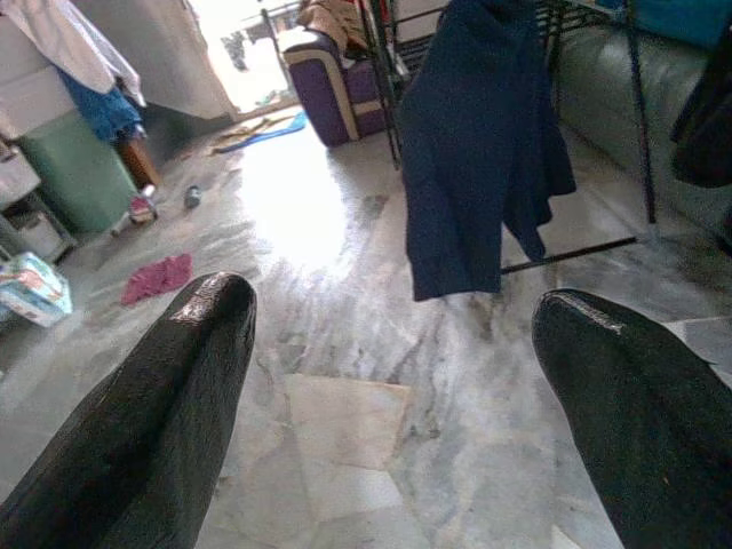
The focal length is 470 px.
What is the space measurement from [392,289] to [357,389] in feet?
1.093

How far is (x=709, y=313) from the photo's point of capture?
3.067ft

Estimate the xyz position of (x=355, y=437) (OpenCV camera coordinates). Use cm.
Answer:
(-3.1, 33.4, 94.5)

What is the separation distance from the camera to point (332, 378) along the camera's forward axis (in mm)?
1086

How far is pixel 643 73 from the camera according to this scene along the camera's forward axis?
1.053 metres

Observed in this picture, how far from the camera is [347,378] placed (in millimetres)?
1074

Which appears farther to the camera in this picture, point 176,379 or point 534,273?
point 534,273

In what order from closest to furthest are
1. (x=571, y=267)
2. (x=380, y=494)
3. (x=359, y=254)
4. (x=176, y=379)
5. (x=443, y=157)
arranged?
(x=176, y=379)
(x=443, y=157)
(x=380, y=494)
(x=571, y=267)
(x=359, y=254)

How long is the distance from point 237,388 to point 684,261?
4.040ft

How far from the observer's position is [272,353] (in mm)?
1204

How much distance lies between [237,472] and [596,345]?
101.0 cm

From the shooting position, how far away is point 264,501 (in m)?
0.890

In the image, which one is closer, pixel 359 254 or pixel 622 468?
pixel 622 468

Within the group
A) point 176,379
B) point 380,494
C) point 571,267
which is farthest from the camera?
point 571,267

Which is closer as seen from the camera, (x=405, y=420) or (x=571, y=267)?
(x=405, y=420)

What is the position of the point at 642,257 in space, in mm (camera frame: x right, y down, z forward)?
(656, -38, 1115)

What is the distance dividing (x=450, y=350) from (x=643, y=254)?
0.533m

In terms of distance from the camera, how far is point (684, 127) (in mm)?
687

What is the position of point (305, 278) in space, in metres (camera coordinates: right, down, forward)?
(-0.198, 0.015, 1.427)

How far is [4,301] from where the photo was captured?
1.527 meters

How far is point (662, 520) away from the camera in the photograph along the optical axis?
6.5 cm

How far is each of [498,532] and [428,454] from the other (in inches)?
7.05

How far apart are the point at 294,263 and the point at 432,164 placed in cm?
105.3
